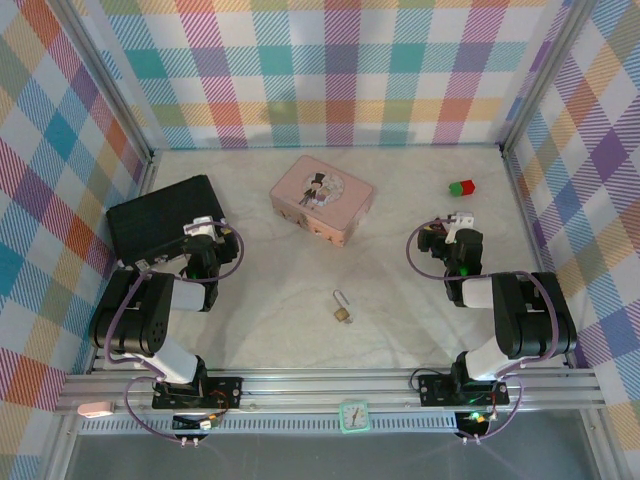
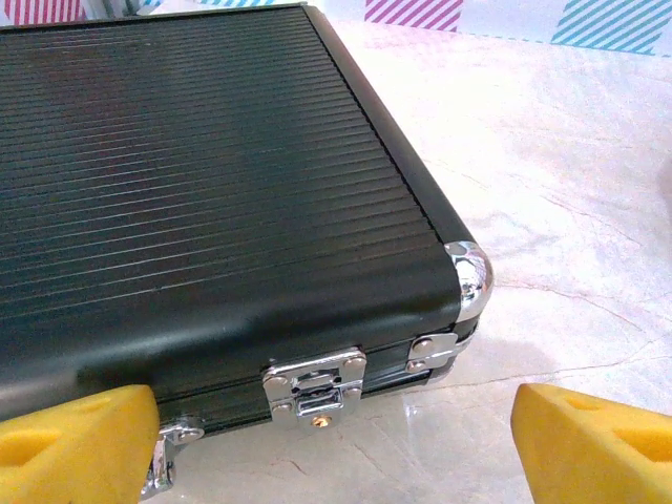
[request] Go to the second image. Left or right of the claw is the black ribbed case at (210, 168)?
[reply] Left
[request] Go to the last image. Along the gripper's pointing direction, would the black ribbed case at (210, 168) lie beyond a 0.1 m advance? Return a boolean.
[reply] False
